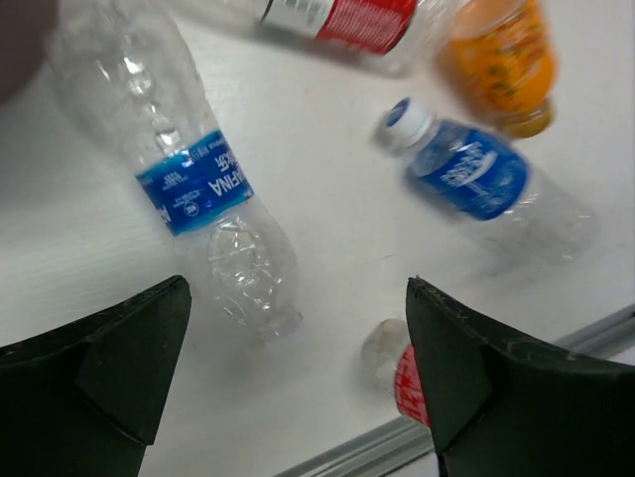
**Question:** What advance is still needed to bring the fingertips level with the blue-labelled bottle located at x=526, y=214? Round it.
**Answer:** ~15 cm

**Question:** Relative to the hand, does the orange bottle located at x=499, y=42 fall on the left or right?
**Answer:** right

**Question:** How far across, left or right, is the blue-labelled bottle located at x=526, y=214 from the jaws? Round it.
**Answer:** right by 19 cm

